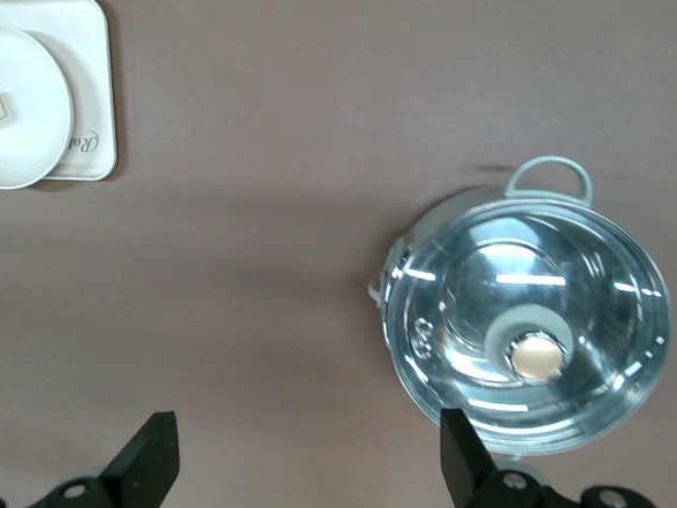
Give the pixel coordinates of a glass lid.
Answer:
(526, 340)

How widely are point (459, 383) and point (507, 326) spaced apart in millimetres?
135

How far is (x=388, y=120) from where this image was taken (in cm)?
50.6

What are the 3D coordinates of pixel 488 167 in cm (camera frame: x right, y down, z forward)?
(16.8, -9.7, 49.9)

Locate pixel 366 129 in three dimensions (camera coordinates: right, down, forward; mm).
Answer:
(32, -143, 512)

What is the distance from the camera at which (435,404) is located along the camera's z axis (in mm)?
426

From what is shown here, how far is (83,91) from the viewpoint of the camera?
1.817 ft

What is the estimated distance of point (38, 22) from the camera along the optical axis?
0.545 meters

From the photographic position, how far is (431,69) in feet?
1.600

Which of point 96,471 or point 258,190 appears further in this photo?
point 96,471

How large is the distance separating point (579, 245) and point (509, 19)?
249mm

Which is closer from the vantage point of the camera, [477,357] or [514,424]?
[514,424]

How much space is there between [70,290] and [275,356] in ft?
0.998

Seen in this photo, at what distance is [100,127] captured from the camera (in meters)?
0.559

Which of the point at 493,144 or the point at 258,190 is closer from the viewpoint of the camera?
the point at 493,144

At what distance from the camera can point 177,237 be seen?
57.6 cm

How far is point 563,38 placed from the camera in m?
0.461

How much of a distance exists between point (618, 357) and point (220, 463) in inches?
20.76
